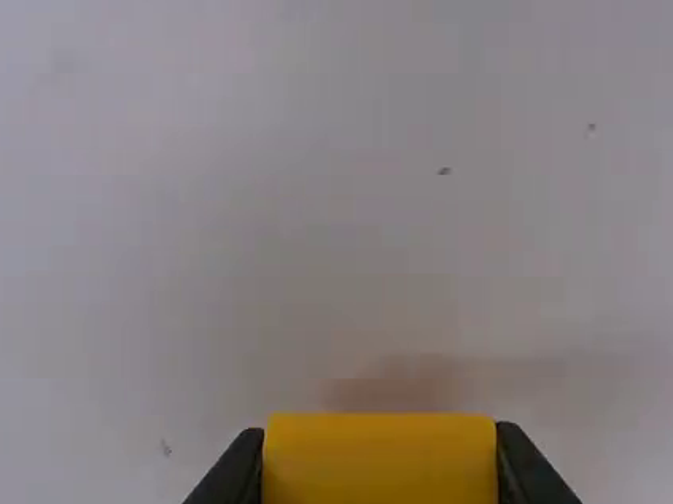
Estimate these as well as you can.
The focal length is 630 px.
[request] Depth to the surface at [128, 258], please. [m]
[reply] About 0.099 metres from the camera.
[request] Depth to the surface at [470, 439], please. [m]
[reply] About 0.085 metres from the camera.
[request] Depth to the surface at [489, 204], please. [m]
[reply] About 0.092 metres from the camera.
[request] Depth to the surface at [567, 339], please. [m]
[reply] About 0.100 metres from the camera.
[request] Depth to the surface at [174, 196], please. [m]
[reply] About 0.094 metres from the camera.
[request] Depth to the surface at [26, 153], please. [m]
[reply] About 0.093 metres from the camera.
